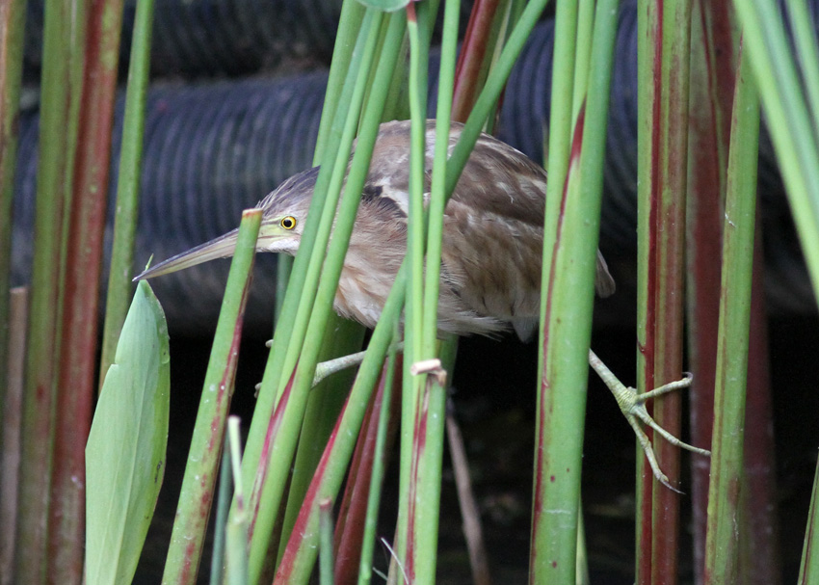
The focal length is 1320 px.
how much deeper in the frame is the surface at (579, 215) than the surface at (783, 113)
In mm, please. A rough figure will do.

roughly 64 mm

Camera-wise, the surface at (88, 145) or the yellow bittern, which is closer?

the surface at (88, 145)

What distance separates the surface at (0, 299) from the camera? In mm, please. A rough figure will do.

roughly 459 mm

distance from the surface at (0, 299) to the yellow bittern at pixel (468, 240)? In mm, please. A rough figure will do.

roughly 231 mm

how far apart the surface at (88, 145) and the surface at (783, 113)
In mm, please. A rough figure will do.

roughly 258 mm

